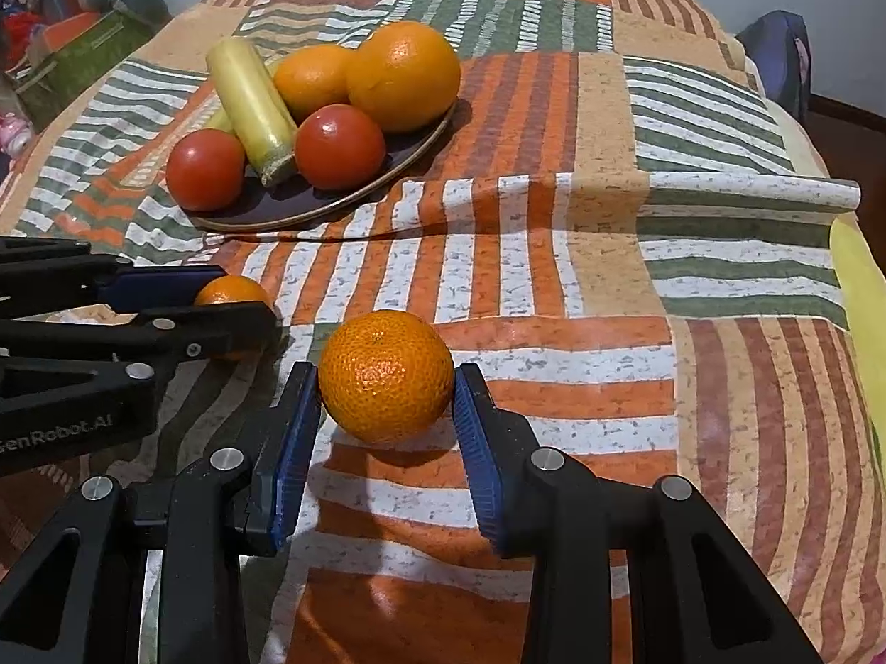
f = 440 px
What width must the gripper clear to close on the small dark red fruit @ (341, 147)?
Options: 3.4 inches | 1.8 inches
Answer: 1.8 inches
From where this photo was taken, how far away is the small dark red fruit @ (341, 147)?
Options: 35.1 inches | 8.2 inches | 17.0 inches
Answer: 8.2 inches
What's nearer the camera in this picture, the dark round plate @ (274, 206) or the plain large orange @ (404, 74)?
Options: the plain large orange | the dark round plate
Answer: the plain large orange
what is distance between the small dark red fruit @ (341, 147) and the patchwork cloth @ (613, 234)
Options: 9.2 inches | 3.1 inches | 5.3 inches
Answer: 5.3 inches
